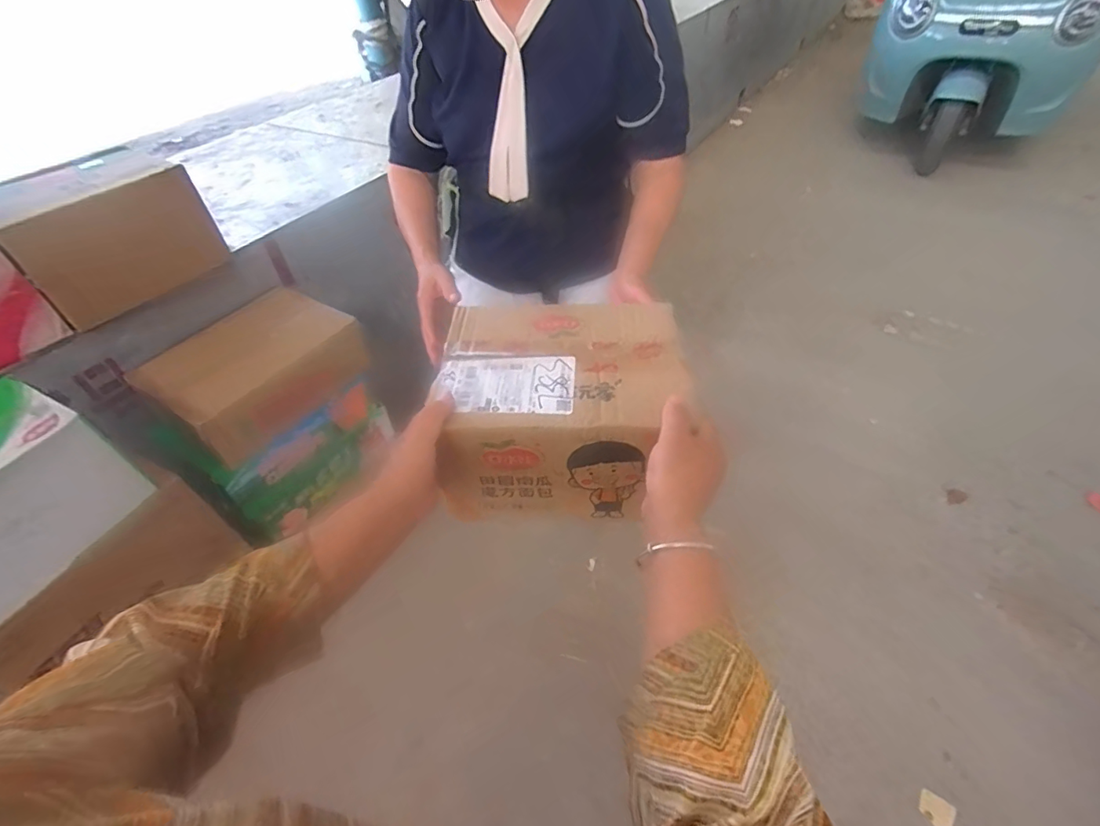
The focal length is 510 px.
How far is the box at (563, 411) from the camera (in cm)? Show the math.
Endpoints: (433, 386), (692, 386)
Physical size: about 28.4 cm
Size in pixels = 692 - 433 = 259 px
Distance = focal length * physical size / size in pixels = 510 * 28.4 / 259 = 55.9 cm
